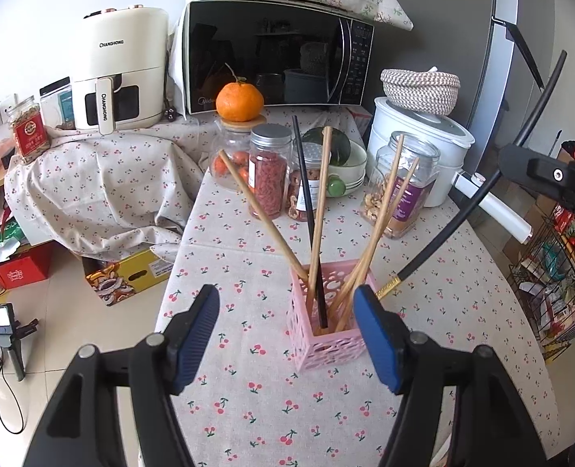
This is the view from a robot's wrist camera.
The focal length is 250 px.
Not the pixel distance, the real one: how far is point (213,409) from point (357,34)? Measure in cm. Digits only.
73.9

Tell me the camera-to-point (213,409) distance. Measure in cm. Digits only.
19.7

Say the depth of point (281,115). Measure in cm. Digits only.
56.7

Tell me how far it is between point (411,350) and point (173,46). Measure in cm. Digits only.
62.0

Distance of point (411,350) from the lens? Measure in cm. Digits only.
7.1

